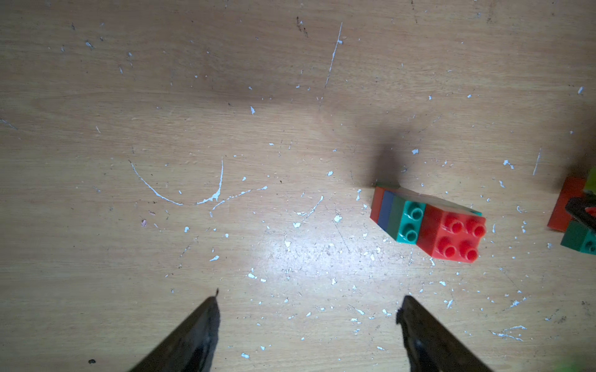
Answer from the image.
From the camera, the surface at column 489, row 253 is more distant than the surface at column 229, row 25 by 2.8 inches.
The distance separating the surface at column 229, row 25 and the surface at column 443, row 240 is roughly 10.2 inches.
Of the pair the surface at column 443, row 240 and the surface at column 189, row 129, the one farther out is the surface at column 189, row 129.
When the surface at column 399, row 201 and the surface at column 207, row 35 are compared by distance to the camera, the closer is the surface at column 399, row 201.
The camera sees the surface at column 181, row 345 at a depth of 2.7 inches.
